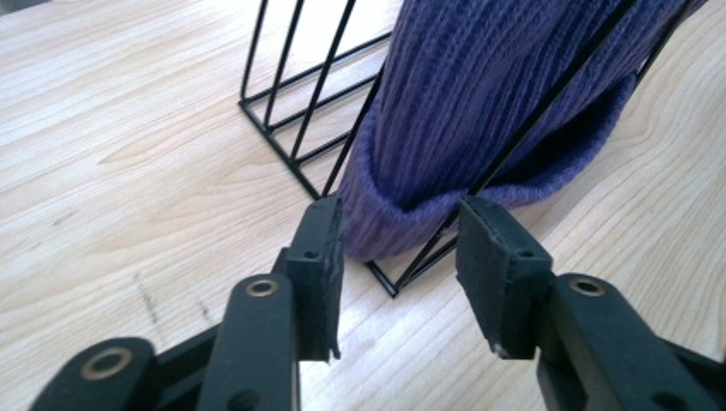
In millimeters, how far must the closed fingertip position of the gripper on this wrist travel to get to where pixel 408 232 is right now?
40

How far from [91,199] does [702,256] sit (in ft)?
1.12

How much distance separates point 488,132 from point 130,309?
0.18m

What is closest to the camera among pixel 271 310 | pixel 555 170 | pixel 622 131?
pixel 271 310

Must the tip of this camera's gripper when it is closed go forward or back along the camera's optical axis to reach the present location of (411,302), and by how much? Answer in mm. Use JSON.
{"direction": "forward", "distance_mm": 72}

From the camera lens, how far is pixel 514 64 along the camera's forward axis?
12.0 centimetres

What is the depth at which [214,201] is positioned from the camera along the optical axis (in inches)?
8.25

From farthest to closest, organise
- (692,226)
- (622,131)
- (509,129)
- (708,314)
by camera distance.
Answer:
1. (622,131)
2. (692,226)
3. (708,314)
4. (509,129)

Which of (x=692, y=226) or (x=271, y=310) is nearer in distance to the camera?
(x=271, y=310)

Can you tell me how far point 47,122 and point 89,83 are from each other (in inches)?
1.52

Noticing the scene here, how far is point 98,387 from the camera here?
0.169 feet

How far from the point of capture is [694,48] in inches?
11.65

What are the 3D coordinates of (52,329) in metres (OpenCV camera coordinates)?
(-0.146, 0.058, 0.173)

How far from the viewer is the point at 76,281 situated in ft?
0.60

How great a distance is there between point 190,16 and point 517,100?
0.28 m

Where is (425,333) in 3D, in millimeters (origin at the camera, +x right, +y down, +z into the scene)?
(30, 61, 179)

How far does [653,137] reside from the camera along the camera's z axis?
0.806 feet

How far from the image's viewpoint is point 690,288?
19.3 centimetres

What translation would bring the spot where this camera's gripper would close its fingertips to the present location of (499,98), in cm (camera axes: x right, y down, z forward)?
(3.7, -4.5, 1.5)

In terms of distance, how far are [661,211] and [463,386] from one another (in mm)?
160

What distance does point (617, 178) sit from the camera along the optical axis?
0.23m

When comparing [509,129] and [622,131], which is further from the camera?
[622,131]

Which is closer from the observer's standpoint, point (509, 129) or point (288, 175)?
point (509, 129)

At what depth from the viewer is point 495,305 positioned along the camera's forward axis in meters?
0.08

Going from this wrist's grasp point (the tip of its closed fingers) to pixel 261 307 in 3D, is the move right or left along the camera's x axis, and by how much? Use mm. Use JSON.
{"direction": "left", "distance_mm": 28}

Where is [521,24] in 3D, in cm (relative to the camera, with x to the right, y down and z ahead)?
(4.6, -5.3, 10.8)

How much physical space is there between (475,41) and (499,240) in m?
0.06
